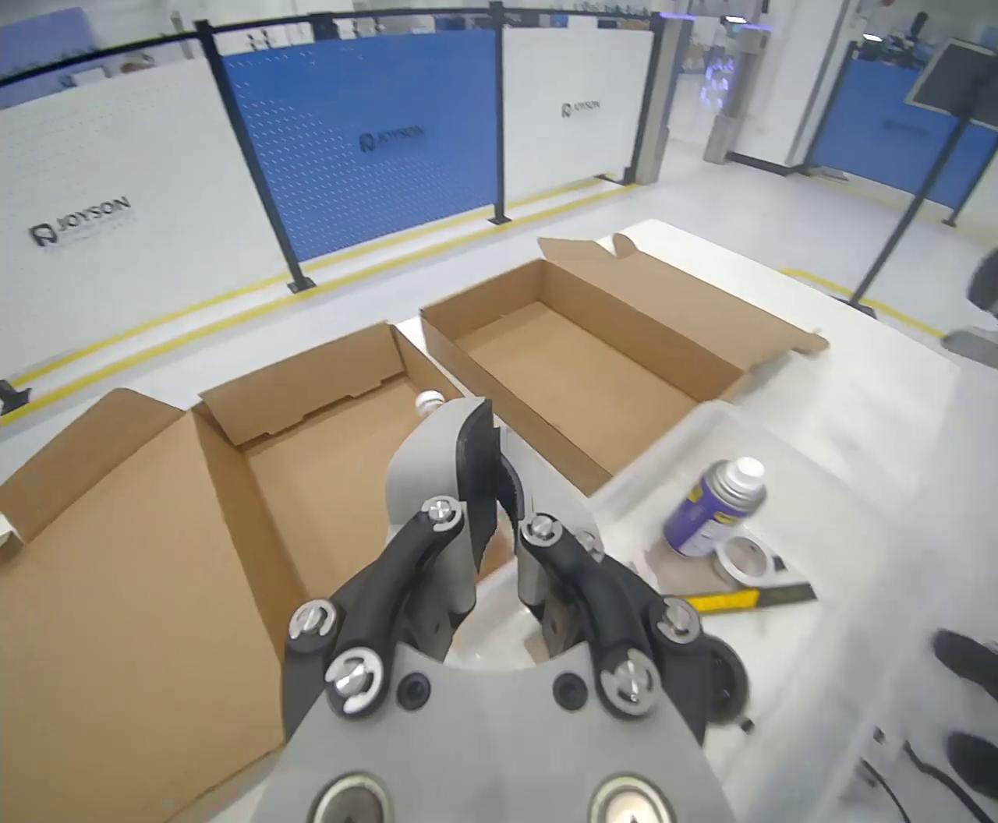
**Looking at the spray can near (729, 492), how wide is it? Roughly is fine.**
41 mm

